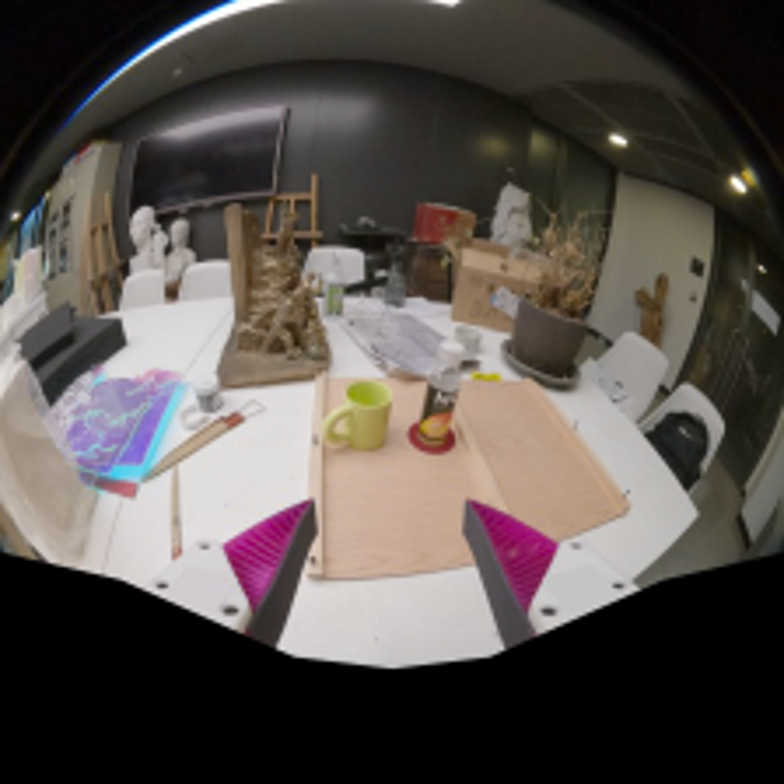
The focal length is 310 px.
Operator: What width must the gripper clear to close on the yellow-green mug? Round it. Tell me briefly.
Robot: The width of the yellow-green mug is 9 centimetres.
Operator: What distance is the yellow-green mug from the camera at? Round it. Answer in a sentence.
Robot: The camera is separated from the yellow-green mug by 46 centimetres.
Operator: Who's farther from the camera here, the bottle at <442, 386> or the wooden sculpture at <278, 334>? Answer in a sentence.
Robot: Of the bottle at <442, 386> and the wooden sculpture at <278, 334>, the camera is farther from the wooden sculpture.
